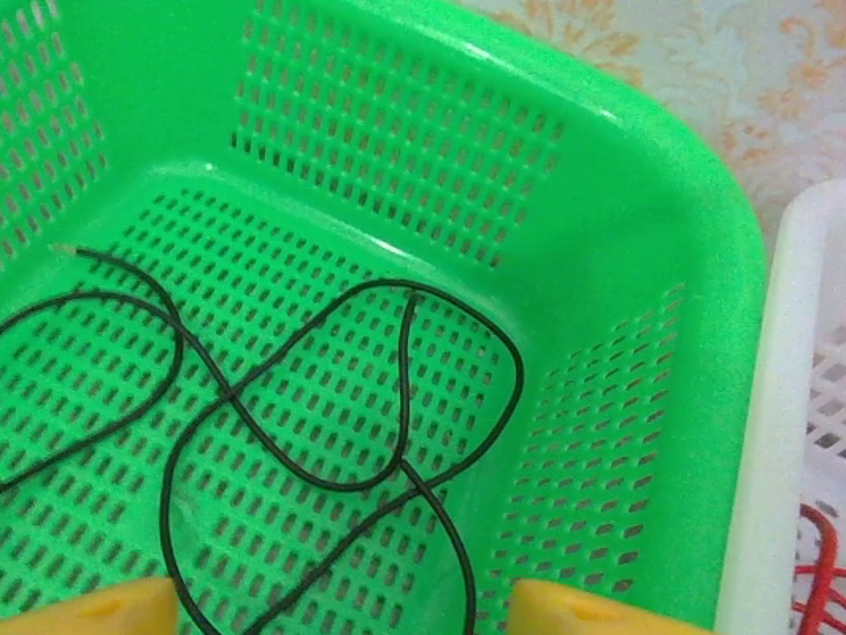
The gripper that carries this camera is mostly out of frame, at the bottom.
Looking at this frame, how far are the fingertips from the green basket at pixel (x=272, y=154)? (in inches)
9.0 inches
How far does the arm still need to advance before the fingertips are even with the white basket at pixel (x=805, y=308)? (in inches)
3.5 inches
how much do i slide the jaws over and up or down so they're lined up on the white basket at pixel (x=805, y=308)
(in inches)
4.9 inches right, then 0.6 inches up
